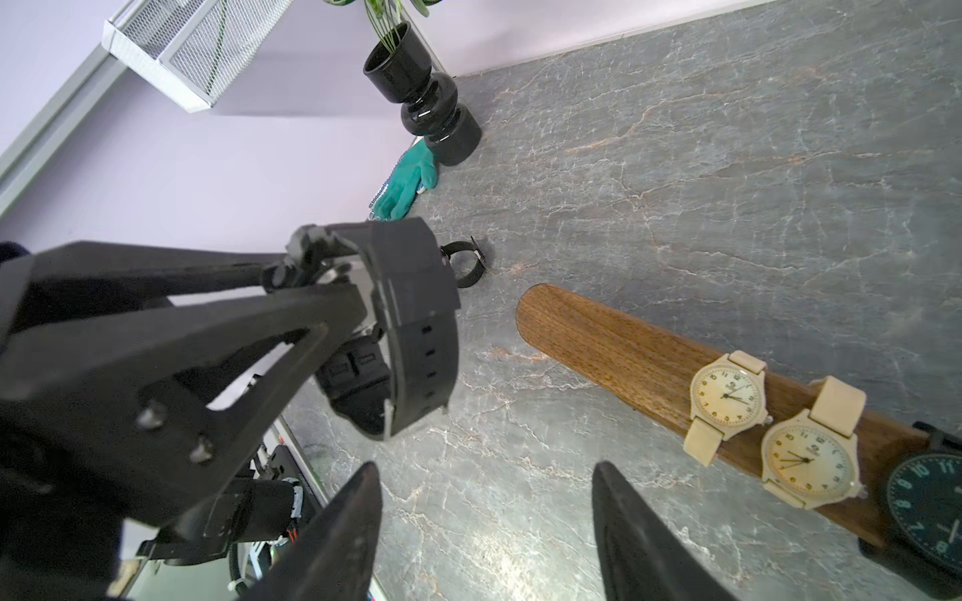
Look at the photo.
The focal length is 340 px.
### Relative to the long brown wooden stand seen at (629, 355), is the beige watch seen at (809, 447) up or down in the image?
Down.

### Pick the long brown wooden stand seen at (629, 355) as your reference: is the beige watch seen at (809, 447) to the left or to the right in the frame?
Right.

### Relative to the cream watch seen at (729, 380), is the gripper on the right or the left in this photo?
Left.

